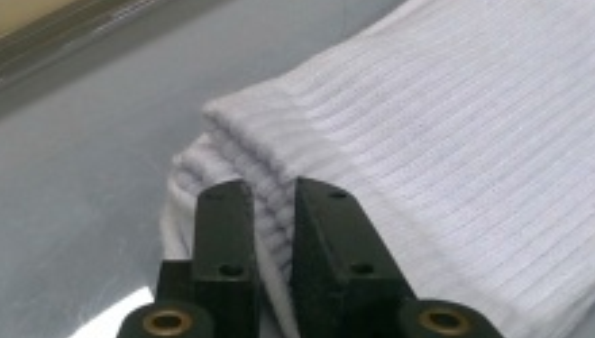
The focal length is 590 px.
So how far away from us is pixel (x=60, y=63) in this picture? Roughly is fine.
about 15 centimetres
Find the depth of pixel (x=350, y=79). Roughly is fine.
about 12 centimetres
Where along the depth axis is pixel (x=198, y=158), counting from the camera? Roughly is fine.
about 11 centimetres
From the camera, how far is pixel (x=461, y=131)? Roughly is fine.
about 12 centimetres
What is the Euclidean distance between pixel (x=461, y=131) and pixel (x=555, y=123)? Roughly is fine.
about 2 centimetres
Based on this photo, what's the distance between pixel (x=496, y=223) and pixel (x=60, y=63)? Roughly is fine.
about 11 centimetres
